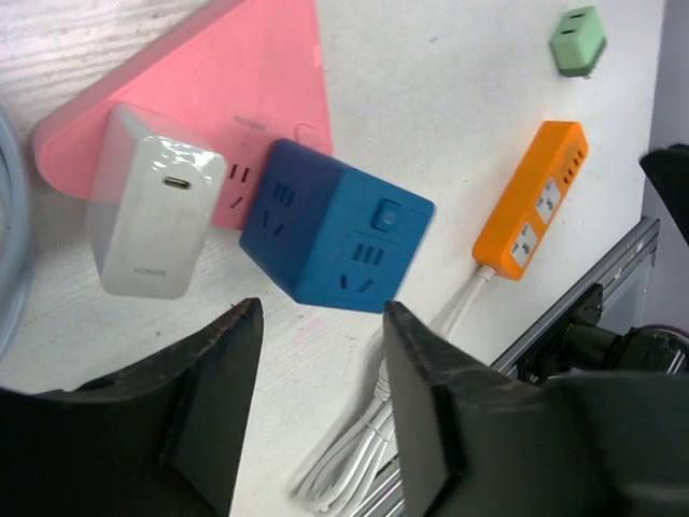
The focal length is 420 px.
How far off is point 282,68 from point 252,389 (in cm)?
14.0

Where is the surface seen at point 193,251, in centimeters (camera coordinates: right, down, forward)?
(-5.0, -0.4, 14.6)

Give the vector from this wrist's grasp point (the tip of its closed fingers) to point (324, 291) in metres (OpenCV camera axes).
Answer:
(0.000, -0.005, 0.027)

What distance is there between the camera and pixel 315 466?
0.339 m

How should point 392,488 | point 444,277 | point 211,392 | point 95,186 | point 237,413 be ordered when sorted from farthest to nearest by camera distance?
point 392,488, point 444,277, point 95,186, point 237,413, point 211,392

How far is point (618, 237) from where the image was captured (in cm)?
60.7

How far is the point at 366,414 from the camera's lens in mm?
340

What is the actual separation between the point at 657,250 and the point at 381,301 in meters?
0.727

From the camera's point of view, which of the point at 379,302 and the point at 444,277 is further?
the point at 444,277

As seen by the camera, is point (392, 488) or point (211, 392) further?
point (392, 488)

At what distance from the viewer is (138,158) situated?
12.5 cm

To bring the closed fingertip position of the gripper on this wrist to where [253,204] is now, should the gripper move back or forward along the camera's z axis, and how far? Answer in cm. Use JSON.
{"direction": "forward", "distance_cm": 5.7}

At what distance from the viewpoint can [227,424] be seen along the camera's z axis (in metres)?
0.108

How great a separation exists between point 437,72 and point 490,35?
0.068 metres

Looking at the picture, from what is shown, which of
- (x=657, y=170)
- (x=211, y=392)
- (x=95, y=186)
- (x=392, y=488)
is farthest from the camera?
(x=392, y=488)

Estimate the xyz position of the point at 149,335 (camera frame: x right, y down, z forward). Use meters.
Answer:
(-0.103, 0.040, 0.232)

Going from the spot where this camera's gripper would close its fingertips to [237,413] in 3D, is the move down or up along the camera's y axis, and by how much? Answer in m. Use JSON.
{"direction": "down", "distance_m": 0.025}

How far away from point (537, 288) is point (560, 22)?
0.907 ft

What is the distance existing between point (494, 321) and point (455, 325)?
9.6 cm

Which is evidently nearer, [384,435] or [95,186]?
[95,186]

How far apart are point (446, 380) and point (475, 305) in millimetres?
368

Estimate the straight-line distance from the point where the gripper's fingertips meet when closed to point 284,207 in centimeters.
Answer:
5.6

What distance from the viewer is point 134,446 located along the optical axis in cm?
6.0

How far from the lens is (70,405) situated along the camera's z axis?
0.152ft

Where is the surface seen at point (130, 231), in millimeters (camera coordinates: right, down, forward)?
(-65, -10, 132)

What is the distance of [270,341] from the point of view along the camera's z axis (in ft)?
0.928

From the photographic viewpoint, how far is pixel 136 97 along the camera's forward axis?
0.164 meters
